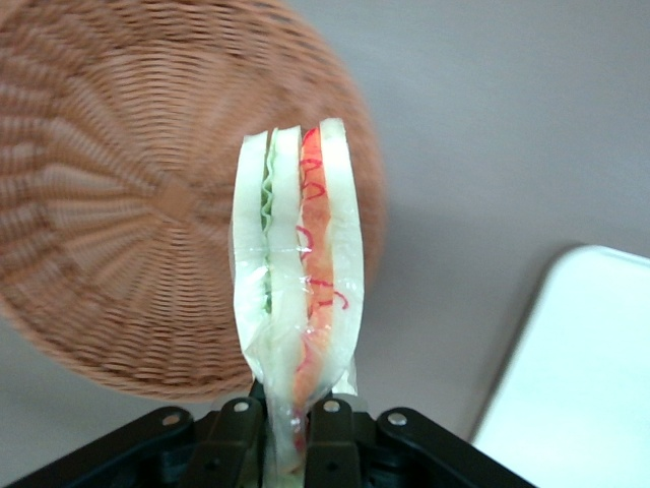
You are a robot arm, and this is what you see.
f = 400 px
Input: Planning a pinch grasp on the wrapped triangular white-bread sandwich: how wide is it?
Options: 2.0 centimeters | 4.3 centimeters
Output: 4.3 centimeters
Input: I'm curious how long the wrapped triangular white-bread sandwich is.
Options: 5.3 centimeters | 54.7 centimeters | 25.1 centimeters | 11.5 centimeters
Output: 11.5 centimeters
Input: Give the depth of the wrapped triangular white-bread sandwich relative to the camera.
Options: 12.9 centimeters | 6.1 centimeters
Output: 12.9 centimeters
